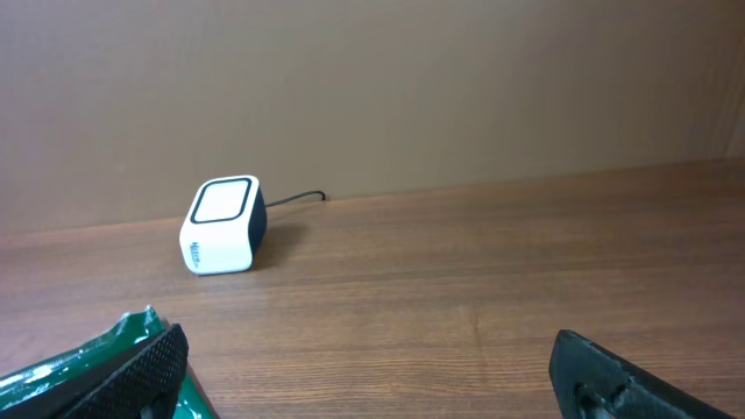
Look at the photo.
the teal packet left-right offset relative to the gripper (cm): left by 29.8
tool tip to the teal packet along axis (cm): 16.1
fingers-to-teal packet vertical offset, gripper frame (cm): down by 20.4
